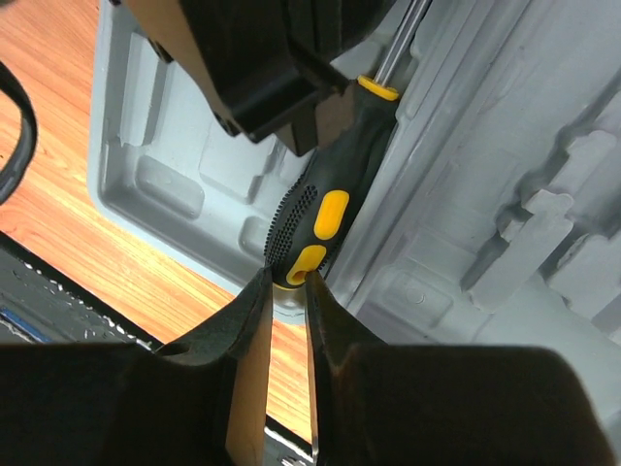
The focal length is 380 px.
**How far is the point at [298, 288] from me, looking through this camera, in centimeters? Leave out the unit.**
14.6

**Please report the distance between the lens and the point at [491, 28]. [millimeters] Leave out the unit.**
106

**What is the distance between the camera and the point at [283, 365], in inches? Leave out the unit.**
8.1

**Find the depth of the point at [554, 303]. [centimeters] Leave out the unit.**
13.3

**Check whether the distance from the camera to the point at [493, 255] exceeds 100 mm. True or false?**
True

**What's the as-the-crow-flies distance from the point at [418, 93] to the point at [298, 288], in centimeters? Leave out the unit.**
8.0

